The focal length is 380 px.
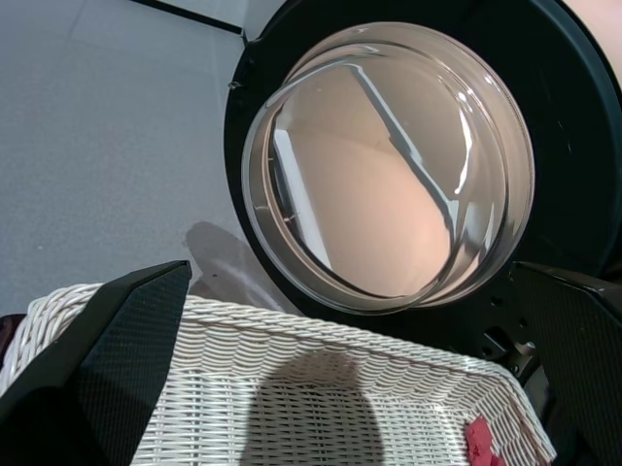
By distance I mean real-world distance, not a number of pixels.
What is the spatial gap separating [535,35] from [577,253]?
17.3cm

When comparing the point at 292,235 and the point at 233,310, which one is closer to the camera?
the point at 233,310

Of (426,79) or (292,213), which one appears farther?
(292,213)

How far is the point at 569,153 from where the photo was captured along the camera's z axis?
0.924ft

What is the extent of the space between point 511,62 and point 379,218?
0.548 ft

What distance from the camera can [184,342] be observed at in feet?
0.926

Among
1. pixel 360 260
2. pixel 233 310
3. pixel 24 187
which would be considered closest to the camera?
pixel 233 310

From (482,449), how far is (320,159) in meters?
0.328

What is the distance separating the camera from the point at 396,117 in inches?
12.59

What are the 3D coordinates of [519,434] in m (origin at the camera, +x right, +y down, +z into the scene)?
(0.208, 0.195, 0.368)

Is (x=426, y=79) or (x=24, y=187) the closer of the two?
(x=426, y=79)

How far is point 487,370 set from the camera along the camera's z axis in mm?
393

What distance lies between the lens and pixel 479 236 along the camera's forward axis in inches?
12.61

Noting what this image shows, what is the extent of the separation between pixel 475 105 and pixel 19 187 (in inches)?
28.04

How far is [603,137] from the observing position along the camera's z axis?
26.6 cm

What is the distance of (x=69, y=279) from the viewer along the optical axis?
0.565 m

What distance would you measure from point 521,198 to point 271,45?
285 mm

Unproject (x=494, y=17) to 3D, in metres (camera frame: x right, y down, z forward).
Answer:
(0.136, -0.161, 0.273)

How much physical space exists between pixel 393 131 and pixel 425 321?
0.216 meters

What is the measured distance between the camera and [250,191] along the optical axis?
1.340ft

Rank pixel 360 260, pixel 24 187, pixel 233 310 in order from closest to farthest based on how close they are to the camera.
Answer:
pixel 233 310 → pixel 360 260 → pixel 24 187

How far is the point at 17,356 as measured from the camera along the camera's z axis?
202 millimetres

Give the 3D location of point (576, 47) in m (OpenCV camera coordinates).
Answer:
(0.183, -0.130, 0.254)
